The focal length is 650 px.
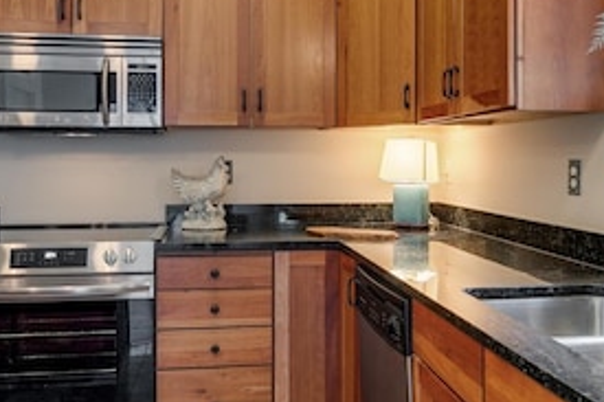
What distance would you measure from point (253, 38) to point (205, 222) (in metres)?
0.82

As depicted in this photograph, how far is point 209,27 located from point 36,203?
1.13m

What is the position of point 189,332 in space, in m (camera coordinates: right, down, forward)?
(-0.43, 0.49, 2.49)

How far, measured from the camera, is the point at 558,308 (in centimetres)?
165

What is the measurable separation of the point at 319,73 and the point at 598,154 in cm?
122

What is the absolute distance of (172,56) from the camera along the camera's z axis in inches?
104

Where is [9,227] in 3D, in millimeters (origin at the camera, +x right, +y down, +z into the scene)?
(-1313, 112, 2894)

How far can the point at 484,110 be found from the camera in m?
1.97

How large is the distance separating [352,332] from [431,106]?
886 millimetres

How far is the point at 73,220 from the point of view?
116 inches

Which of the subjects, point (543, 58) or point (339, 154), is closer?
point (543, 58)

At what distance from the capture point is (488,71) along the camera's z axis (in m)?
1.88

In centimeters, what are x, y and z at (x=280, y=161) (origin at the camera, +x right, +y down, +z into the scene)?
(-11, -20, 307)

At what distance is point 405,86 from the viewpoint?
2.57 m

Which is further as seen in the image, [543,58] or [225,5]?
[225,5]

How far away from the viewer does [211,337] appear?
8.21 feet

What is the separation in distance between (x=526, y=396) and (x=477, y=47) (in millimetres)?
1157

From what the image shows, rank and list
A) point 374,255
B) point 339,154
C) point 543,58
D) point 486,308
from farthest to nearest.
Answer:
point 339,154 > point 374,255 > point 543,58 > point 486,308

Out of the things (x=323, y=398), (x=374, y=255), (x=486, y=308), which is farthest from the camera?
(x=323, y=398)

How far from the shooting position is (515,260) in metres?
2.05

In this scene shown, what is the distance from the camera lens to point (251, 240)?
2.55 metres

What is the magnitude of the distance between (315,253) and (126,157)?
104cm
